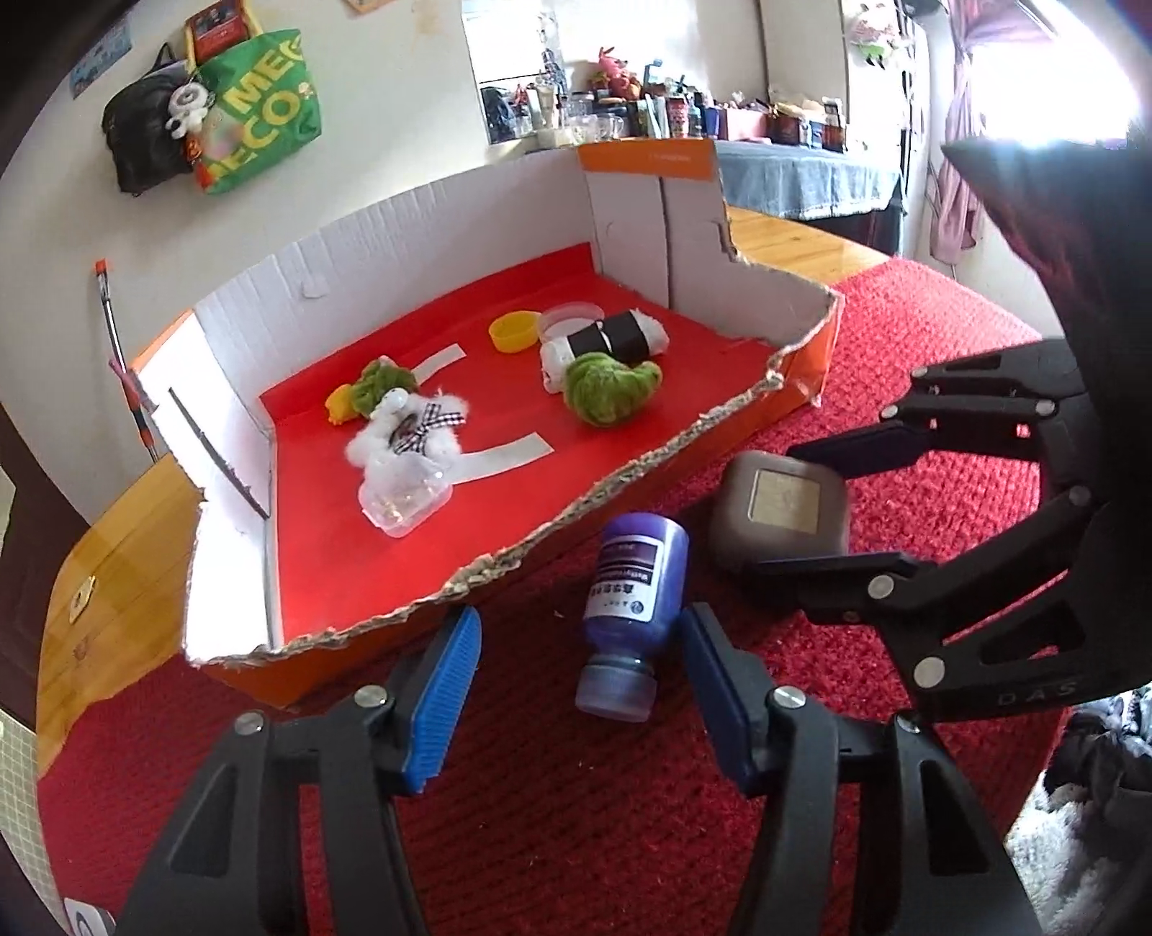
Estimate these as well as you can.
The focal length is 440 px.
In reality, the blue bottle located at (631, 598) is 0.025 m wide.
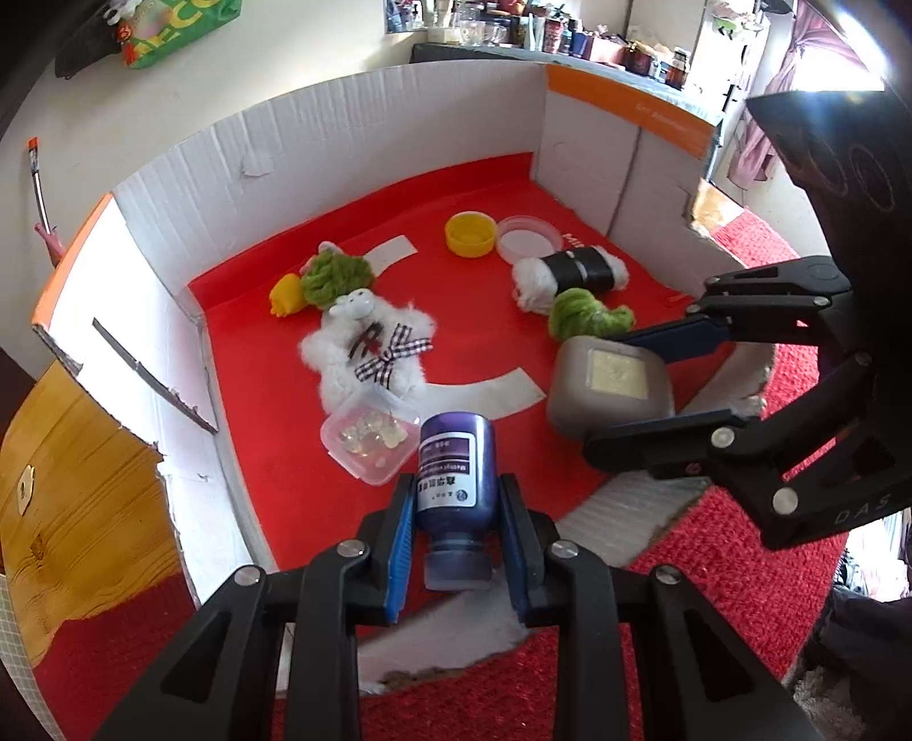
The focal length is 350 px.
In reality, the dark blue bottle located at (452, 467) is 0.026 m wide.
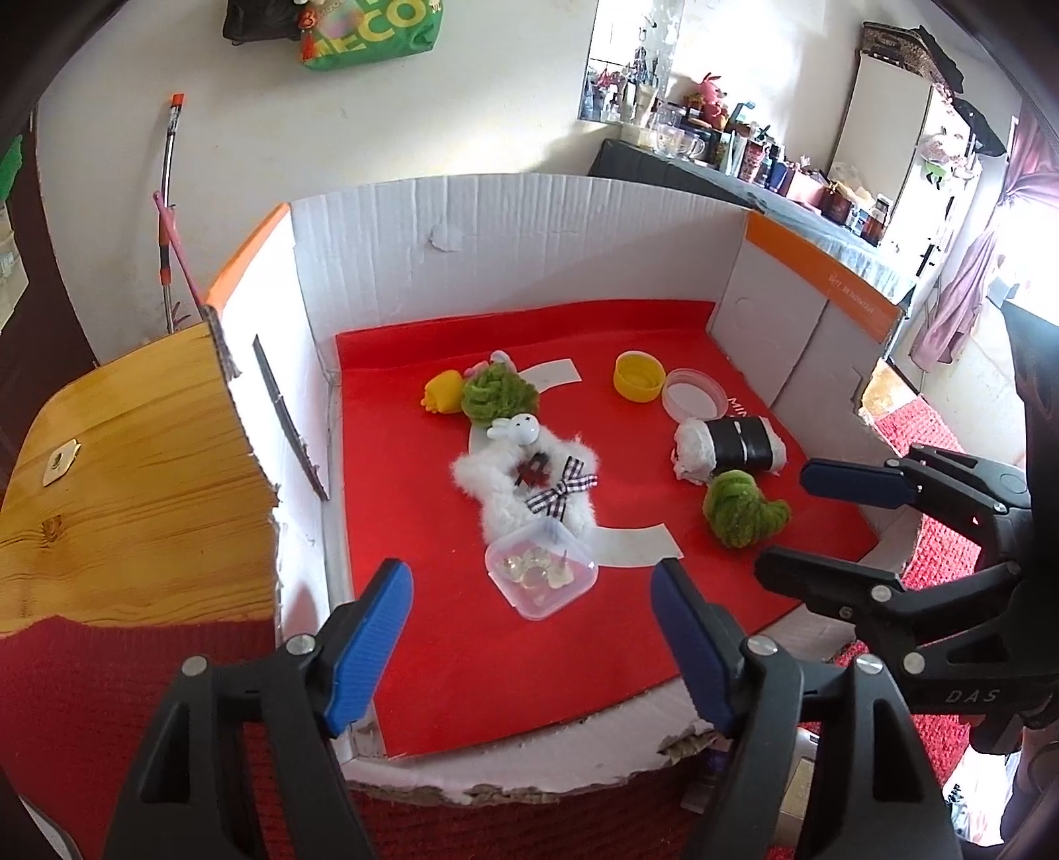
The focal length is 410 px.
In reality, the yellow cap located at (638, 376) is 0.031 m wide.
